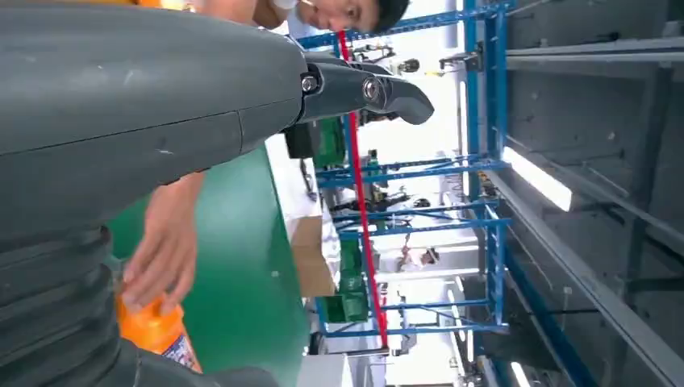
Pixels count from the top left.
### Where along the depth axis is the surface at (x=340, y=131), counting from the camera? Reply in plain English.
The depth of the surface at (x=340, y=131) is 1957 mm.

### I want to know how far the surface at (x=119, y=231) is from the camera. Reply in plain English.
Looking through the camera, the surface at (x=119, y=231) is about 436 mm away.

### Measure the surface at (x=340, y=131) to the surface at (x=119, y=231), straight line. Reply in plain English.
The straight-line distance between the surface at (x=340, y=131) and the surface at (x=119, y=231) is 1596 mm.

